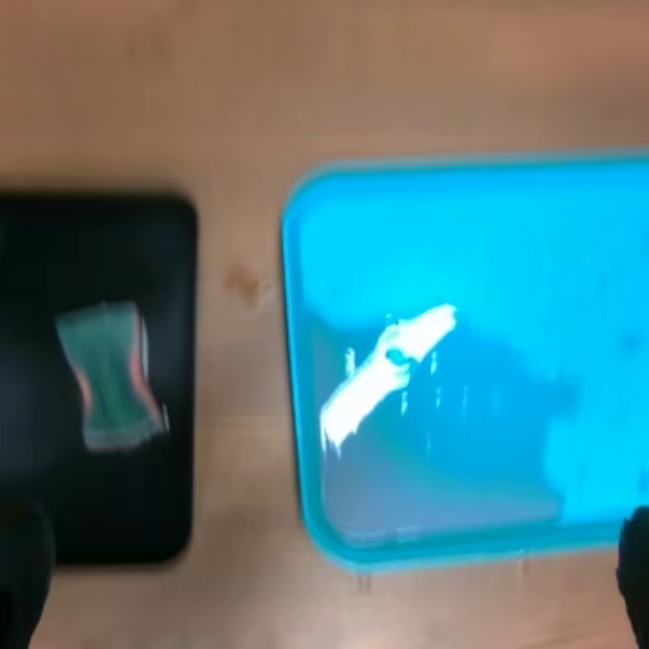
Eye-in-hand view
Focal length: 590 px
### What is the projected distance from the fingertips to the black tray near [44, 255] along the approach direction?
0.359 metres.

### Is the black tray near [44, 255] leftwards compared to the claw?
Yes.

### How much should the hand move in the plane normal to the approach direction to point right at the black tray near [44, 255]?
Left 0.228 metres and down 0.078 metres.

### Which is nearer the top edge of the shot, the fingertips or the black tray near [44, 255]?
The black tray near [44, 255].

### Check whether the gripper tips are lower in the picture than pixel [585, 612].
No.

